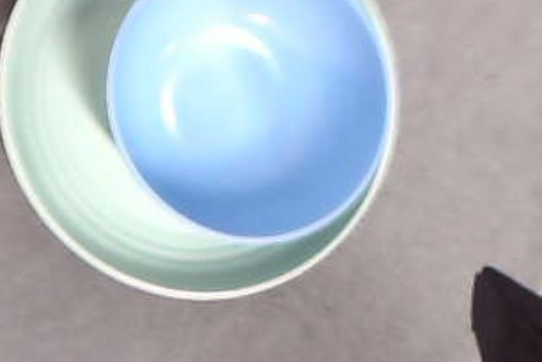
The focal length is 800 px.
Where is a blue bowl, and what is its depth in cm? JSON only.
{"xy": [250, 82], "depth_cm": 41.8}
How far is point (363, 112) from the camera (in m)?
0.391
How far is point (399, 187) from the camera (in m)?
0.440
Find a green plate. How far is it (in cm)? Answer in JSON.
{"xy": [73, 173], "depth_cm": 39.1}
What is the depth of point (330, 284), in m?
0.424
